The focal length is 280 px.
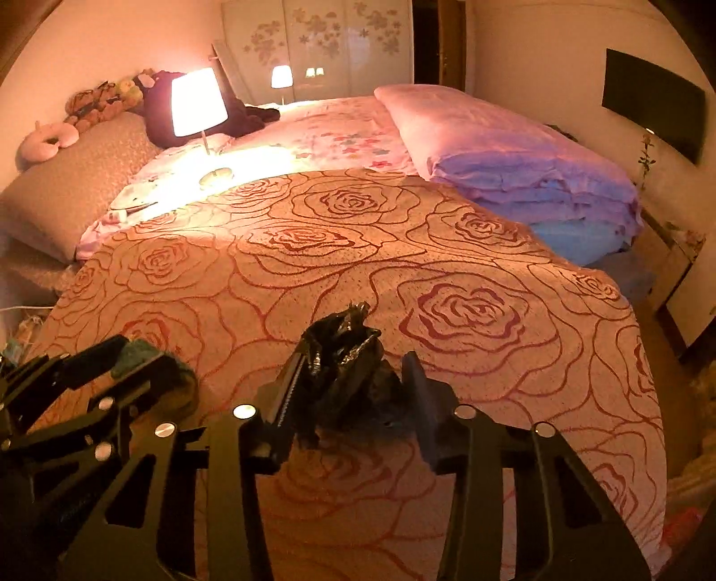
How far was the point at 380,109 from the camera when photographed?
1253 millimetres

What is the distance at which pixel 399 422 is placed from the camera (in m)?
0.11

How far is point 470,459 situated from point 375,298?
0.419 ft

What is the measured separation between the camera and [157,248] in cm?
22.8

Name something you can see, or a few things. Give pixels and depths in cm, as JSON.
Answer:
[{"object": "black bag", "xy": [347, 353], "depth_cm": 10.8}]

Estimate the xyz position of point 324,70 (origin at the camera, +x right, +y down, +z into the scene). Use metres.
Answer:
(-0.368, -2.696, 2.492)

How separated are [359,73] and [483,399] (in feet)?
11.93

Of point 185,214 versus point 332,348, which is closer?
point 332,348

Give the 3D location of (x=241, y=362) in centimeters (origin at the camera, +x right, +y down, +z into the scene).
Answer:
(-6.5, 3.9, 14.6)

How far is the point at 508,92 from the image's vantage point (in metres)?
2.21

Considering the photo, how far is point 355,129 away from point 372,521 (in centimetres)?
113.6

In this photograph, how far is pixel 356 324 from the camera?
11.7 centimetres

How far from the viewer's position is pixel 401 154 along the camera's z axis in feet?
2.36

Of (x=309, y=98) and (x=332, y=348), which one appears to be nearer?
(x=332, y=348)

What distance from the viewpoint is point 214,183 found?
27.12 inches

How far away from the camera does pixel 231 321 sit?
6.52 inches

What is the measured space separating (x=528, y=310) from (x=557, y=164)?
1.949ft

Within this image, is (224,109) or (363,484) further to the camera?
(224,109)
